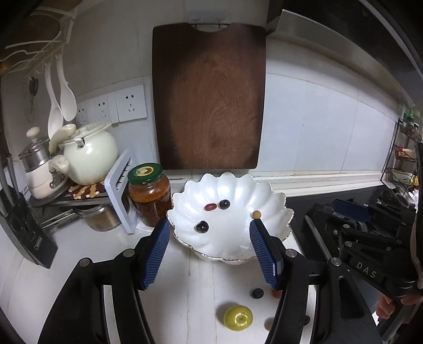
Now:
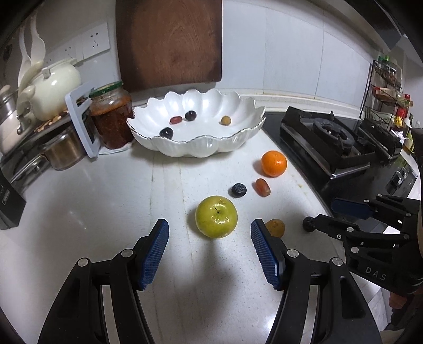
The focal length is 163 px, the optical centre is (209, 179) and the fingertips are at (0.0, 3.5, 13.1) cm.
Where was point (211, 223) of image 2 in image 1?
[235, 325]
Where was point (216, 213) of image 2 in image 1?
[239, 320]
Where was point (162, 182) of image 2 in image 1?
[198, 278]
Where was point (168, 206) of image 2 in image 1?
[201, 302]
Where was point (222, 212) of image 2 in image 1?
[243, 318]
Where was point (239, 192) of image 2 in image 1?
[258, 296]
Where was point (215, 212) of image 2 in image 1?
[238, 319]
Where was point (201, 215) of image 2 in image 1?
[228, 319]
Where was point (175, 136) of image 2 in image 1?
[210, 230]
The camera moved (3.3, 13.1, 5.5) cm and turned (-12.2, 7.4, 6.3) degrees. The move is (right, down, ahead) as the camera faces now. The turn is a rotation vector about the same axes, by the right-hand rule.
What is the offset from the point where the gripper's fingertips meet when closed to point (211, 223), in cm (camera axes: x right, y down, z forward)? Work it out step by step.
Match in image 1: (235, 325)
Lens distortion: too large to triangulate
Depth by eye ≈ 16.2 cm
Right of the camera = (x - centre x) × depth / focal length = (211 - 209) × 16.2 / 163 = 0.2 cm
Down from the camera = (y - centre y) × depth / focal length = (223 - 179) × 16.2 / 163 = 4.4 cm
Offset = (right, down, depth) - fingertips = (0.2, 4.4, 16.2) - (0.0, 3.5, 13.1) = (0.2, 0.9, 3.1) cm
Would the fingertips close on that exact spot? no
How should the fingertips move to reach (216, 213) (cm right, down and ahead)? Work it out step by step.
Match in image 1: (239, 320)
Lens distortion: too large to triangulate
Depth by eye ≈ 16.5 cm
Right of the camera = (x - centre x) × depth / focal length = (216 - 209) × 16.5 / 163 = 0.7 cm
Down from the camera = (y - centre y) × depth / focal length = (213 - 179) × 16.5 / 163 = 3.4 cm
Offset = (right, down, depth) - fingertips = (0.7, 3.4, 16.5) - (0.0, 3.5, 13.1) = (0.7, -0.1, 3.4) cm
Would the fingertips close on that exact spot? no
